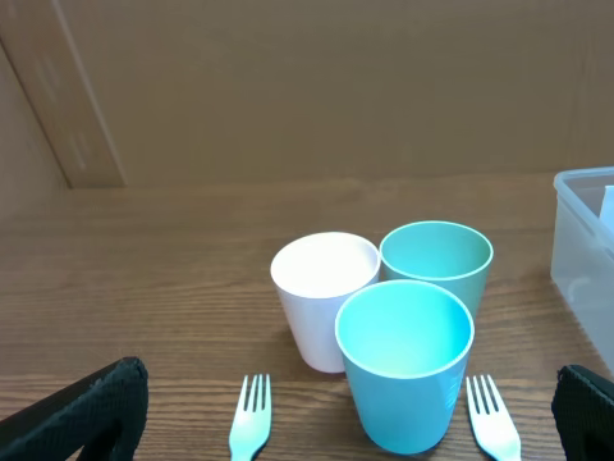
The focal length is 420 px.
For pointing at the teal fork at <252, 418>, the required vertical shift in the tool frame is down.
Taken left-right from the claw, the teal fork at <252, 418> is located 6.7cm left.
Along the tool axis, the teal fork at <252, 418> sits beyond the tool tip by 12.1cm.
